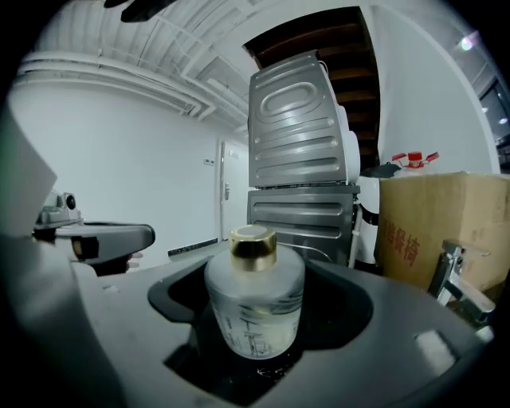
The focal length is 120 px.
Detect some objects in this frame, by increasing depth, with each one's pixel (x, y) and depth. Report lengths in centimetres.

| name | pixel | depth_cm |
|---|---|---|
| gray metal washing machine | [304, 159] | 47.1 |
| white door | [234, 186] | 246.5 |

